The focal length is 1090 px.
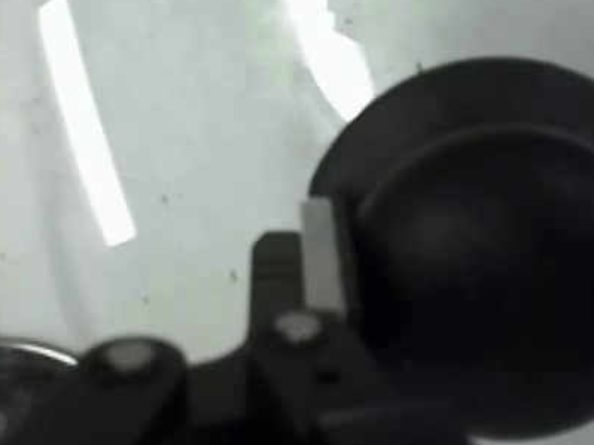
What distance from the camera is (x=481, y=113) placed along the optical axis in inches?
6.43

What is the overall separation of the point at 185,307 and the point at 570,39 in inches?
4.04

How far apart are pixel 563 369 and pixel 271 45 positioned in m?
0.10

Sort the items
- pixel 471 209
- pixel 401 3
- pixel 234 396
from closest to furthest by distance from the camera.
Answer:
pixel 234 396
pixel 471 209
pixel 401 3

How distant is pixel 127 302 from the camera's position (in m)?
0.25

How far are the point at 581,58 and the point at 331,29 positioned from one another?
0.172ft

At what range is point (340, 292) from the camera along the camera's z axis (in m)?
0.14

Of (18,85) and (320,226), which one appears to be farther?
(18,85)

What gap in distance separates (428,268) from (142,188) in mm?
106

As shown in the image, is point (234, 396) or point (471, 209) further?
point (471, 209)

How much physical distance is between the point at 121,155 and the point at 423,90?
9.3cm

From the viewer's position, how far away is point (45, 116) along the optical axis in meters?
0.24

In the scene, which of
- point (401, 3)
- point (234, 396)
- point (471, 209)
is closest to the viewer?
point (234, 396)

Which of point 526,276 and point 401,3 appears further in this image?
point 401,3

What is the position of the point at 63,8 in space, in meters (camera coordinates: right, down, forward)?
(-0.051, -0.047, 0.237)

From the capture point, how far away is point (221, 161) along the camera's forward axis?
0.24 m

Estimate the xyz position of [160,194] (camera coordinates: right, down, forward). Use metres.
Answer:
(-0.031, -0.006, 0.244)

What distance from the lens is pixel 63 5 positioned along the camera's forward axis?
9.34 inches

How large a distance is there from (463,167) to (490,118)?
1.1 centimetres

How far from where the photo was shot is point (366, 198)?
15.9 cm

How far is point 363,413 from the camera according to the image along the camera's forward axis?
0.11 metres

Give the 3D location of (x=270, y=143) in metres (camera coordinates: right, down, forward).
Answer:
(-0.006, -0.017, 0.238)

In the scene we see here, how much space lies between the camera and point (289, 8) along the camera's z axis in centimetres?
23.1
